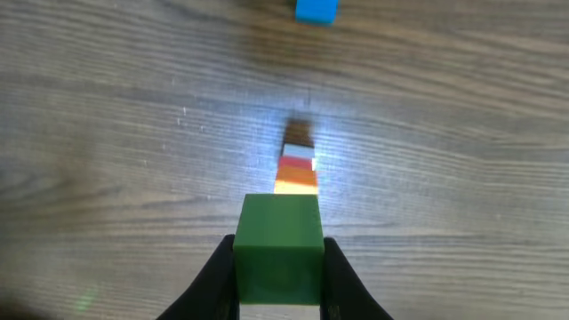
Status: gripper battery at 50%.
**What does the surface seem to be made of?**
It seems to be wood or a wood-look material, with visible grain.

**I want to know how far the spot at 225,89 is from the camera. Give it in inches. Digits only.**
9.2

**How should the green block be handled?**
Grip it gently by its opposite sides and keep it level so it doesn't knock anything nearby.

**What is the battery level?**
The gripper battery is at 50%.

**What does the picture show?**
A green block is at the gripper's dark fingers, with a few other coloured blocks on a wood-grain surface beyond it.

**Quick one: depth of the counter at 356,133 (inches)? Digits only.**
9.5

